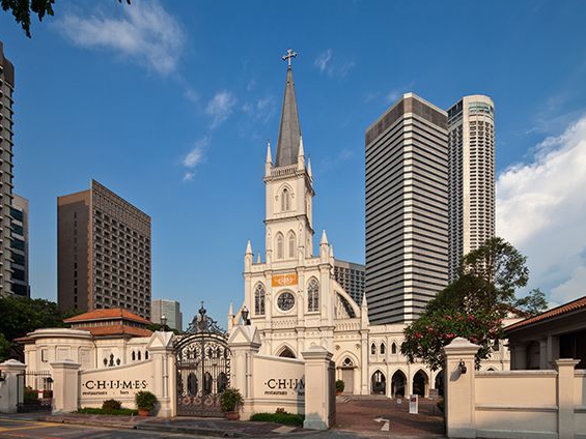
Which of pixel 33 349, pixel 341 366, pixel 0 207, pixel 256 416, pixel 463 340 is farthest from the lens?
pixel 0 207

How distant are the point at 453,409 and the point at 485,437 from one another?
1.22 meters

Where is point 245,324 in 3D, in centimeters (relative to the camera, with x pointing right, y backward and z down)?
(-232, -2270, 510)

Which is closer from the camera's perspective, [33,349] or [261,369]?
[261,369]

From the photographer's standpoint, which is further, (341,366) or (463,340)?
(341,366)

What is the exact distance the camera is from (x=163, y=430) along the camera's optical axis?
17.6 meters

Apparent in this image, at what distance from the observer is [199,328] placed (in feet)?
73.1

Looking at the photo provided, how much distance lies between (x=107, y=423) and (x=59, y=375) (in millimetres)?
4733

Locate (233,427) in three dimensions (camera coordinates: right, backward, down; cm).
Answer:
(-225, -1779, 791)

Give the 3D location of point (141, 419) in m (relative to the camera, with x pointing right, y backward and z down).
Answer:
(-6.44, -19.77, 8.53)

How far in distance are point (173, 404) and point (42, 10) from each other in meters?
18.2

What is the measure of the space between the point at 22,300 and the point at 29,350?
22.2m

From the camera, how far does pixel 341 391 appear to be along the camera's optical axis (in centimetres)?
4886

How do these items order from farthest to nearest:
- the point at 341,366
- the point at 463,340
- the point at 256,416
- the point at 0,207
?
the point at 0,207
the point at 341,366
the point at 256,416
the point at 463,340

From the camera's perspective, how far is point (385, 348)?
56.2 metres

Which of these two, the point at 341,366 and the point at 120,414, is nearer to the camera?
the point at 120,414

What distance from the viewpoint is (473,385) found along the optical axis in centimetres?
1543

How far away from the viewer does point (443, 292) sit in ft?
143

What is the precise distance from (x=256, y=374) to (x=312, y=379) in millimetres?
3413

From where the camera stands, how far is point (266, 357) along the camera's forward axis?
20.2 m

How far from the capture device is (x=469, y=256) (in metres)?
40.6

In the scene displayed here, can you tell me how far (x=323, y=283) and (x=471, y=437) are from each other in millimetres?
42203

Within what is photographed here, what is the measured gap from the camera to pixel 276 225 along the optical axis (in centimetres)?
6262
